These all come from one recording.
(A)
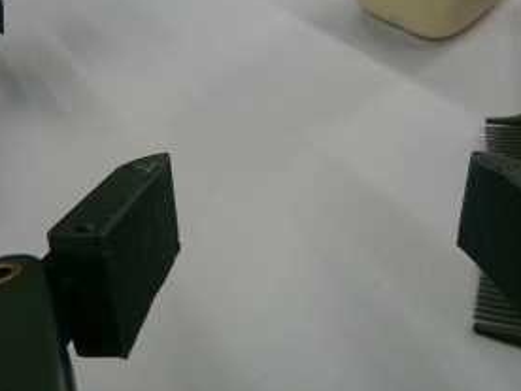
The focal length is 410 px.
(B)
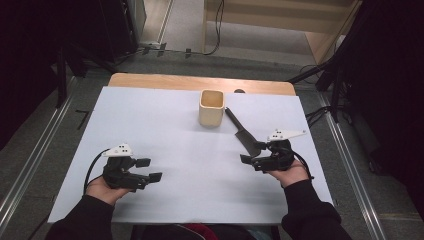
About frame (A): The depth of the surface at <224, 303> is 194 mm.
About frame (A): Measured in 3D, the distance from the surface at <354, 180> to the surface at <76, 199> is 167 mm.
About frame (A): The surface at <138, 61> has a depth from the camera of 315 mm.
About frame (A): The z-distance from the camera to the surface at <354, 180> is 207 mm.
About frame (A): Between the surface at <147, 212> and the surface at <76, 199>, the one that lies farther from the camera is the surface at <76, 199>.
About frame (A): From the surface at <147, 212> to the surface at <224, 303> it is 115 mm.
